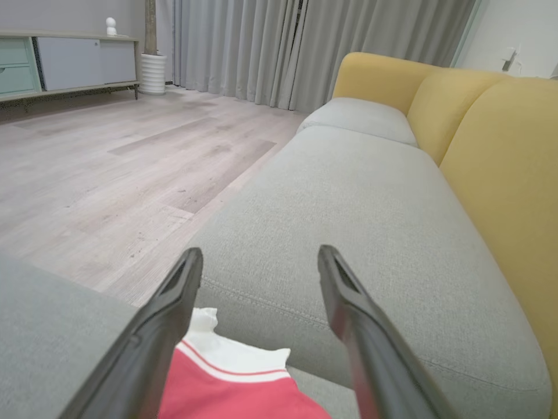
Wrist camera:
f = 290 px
Q1. Estimate how far from the lens the surface at (11,142) is. Measure in metres. Leave out the unit.
A1. 1.43

Q2. How much distance separates the camera from the surface at (121,15) in metres? Leave out the unit.
A2. 2.61

Q3. How far is the surface at (322,52) from where the picture was taken in metres? Leave out the unit.
A3. 3.09

Q4. Find the real distance, not the image one, between the surface at (3,156) and the surface at (11,142). Measure in metres. Leave out the unit.
A4. 0.21

Q5. Which is further off, the surface at (153,163) or the surface at (300,368)?
A5. surface at (153,163)

Q6. Checking: how far is the surface at (153,163) from the surface at (322,52) in metres? Leave out the unit.
A6. 2.36

Q7. How far into the scene is the surface at (160,147), counting from the camera in metres? Leave out the unit.
A7. 1.71

Q8. How far does the camera sit from the surface at (3,156) in metres? Leave out the unit.
A8. 1.28

